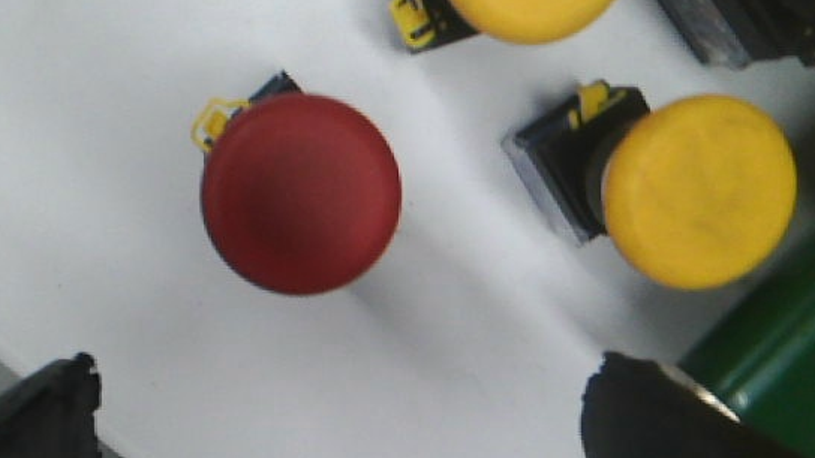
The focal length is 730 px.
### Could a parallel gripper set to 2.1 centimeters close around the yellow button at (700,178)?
nope

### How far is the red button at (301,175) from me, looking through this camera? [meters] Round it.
0.14

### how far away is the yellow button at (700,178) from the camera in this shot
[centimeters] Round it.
14

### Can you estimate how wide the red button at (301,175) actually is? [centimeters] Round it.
4

